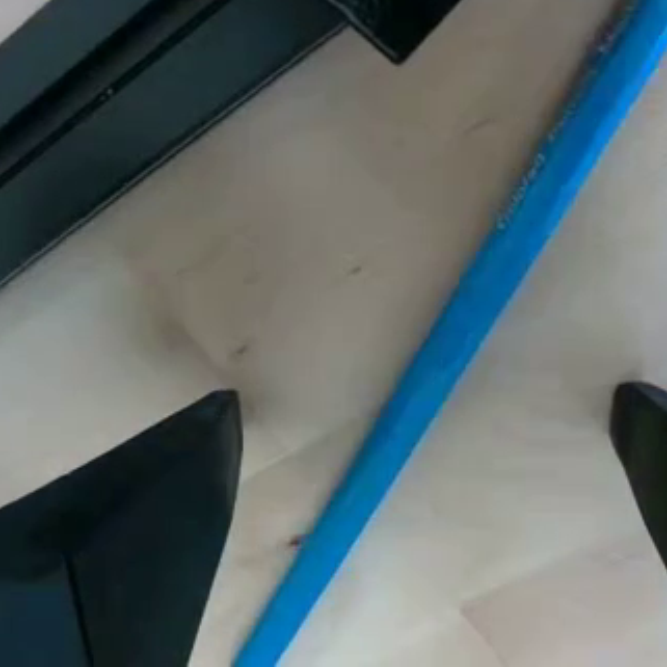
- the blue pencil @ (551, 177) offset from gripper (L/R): right: 13 millimetres
